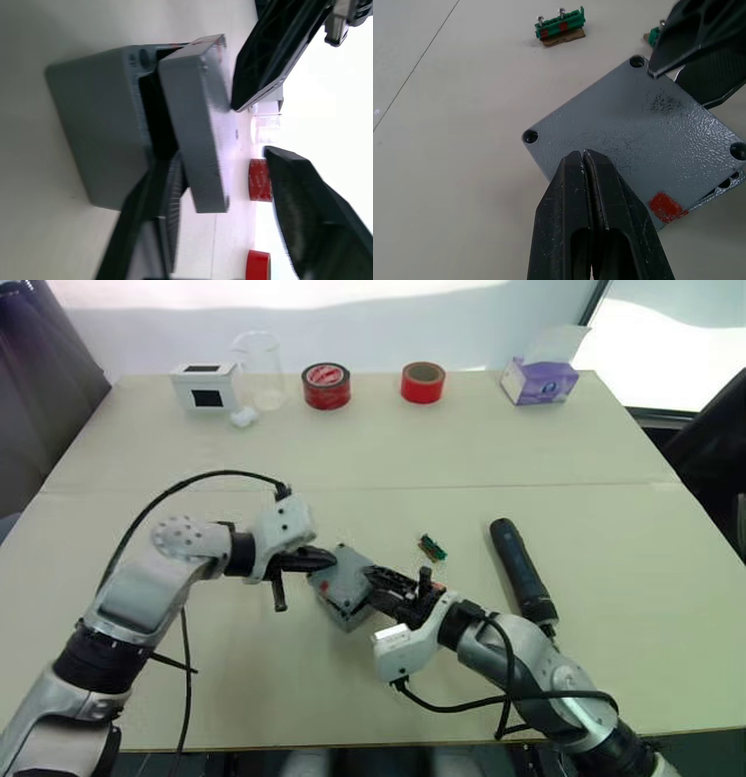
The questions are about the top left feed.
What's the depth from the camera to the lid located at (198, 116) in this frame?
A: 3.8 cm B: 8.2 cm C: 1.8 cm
B: 8.2 cm
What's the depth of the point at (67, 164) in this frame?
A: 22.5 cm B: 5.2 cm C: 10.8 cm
C: 10.8 cm
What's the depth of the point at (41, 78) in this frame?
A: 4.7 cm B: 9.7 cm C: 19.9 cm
B: 9.7 cm
